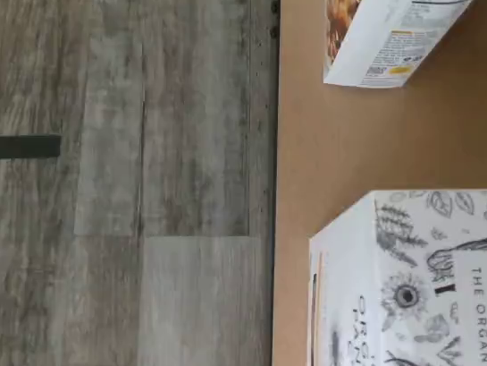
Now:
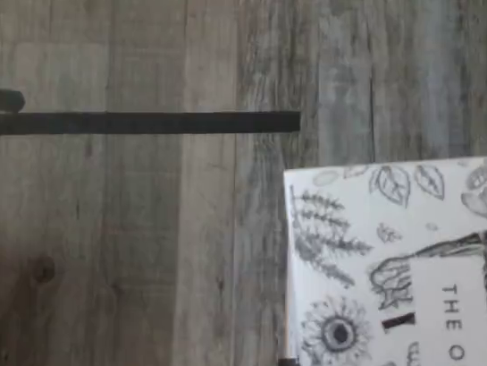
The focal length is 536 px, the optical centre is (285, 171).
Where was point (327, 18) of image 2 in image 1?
[99, 39]
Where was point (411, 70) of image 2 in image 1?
[188, 93]
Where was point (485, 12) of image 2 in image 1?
[268, 37]
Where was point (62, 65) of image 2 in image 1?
out of view
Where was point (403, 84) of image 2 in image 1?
[178, 108]
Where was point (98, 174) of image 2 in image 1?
out of view
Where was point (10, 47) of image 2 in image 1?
out of view
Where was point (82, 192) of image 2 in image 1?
out of view
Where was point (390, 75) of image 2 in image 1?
[165, 98]
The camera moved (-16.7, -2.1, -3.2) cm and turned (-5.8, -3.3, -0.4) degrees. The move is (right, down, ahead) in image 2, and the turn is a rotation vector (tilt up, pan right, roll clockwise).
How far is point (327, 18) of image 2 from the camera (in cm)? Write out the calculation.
Same point in image 1: (99, 39)
Lens distortion: small
With the camera's turn undone = (99, 39) rotated by (5.8, 3.3, 0.4) degrees = (129, -18)
Parallax in x = 129 - 327 = -198 px
Pixels from centre = 129 - 285 = -156 px
Depth = (focal length × move right - pixels from centre × move ahead) / parallax = (536 × (-16.7) - (-156) × (-3.2)) / (-198) = (-8951.2 - 499.2) / (-198) = -9450.4 / (-198) = 47.7 cm
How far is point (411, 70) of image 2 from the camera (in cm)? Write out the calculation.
Same point in image 1: (188, 93)
Lens distortion: small
With the camera's turn undone = (188, 93) rotated by (5.8, 3.3, 0.4) degrees = (219, 37)
Parallax in x = 219 - 411 = -192 px
Pixels from centre = 219 - 285 = -66 px
Depth = (focal length × move right - pixels from centre × move ahead) / parallax = (536 × (-16.7) - (-66) × (-3.2)) / (-192) = (-8951.2 - 211.2) / (-192) = -9162.4 / (-192) = 47.7 cm
